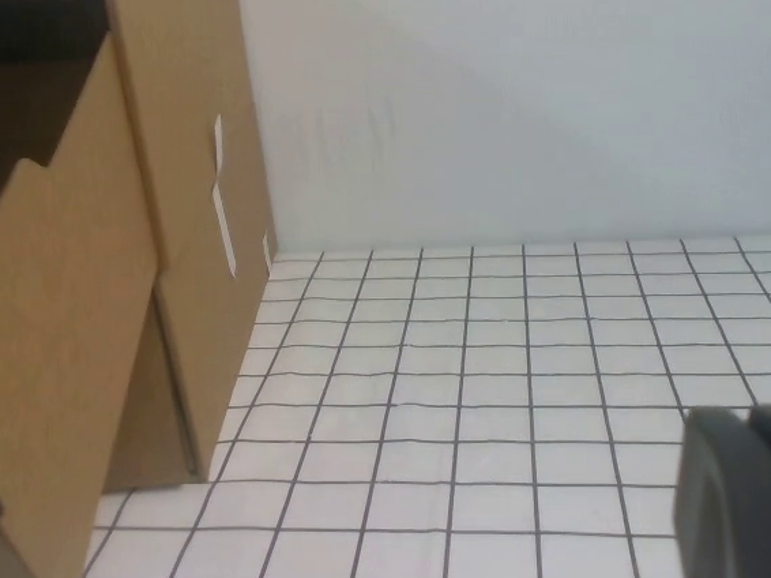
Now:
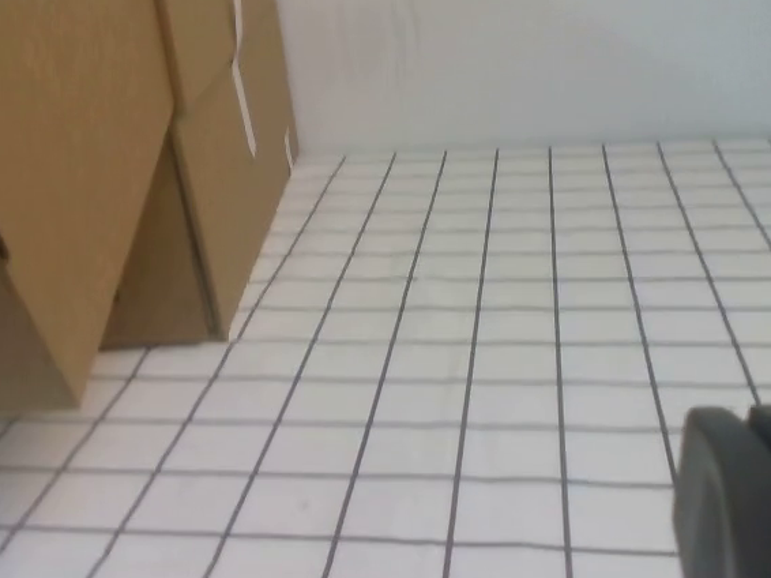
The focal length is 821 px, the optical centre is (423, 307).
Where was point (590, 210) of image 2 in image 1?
[565, 321]
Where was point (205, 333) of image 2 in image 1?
[185, 475]
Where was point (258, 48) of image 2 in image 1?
[236, 169]
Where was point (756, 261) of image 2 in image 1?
[728, 383]
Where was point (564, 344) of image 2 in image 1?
[544, 483]
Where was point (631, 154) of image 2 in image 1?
[602, 254]
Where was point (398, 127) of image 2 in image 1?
[374, 227]
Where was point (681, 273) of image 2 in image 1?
[656, 398]
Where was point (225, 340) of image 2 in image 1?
[205, 480]
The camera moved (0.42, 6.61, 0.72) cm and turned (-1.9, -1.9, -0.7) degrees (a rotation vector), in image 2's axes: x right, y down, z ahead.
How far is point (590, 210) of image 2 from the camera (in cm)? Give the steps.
In image 1: (565, 321)
Lens distortion: small
Corrected for the turn = (565, 321) rotated by (1.9, 1.9, 0.7) degrees = (593, 296)
Shift in y = 296 - 210 = 86 px
Pixels from centre = 296 - 307 = -11 px
Depth = (focal length × move down - pixels from centre × move ahead) / shift = (821 × 6.61 - (-11) × 0.72) / 86 = (5426.81 - (-7.92)) / 86 = 5434.73 / 86 = 63.2 cm
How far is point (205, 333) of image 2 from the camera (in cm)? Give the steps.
In image 1: (185, 475)
Lens distortion: small
Corrected for the turn = (185, 475) rotated by (1.9, 1.9, 0.7) degrees = (214, 443)
Shift in y = 443 - 333 = 110 px
Pixels from centre = 443 - 307 = 136 px
Depth = (focal length × move down - pixels from centre × move ahead) / shift = (821 × 6.61 - 136 × 0.72) / 110 = (5426.81 - 97.92) / 110 = 5328.89 / 110 = 48.4 cm
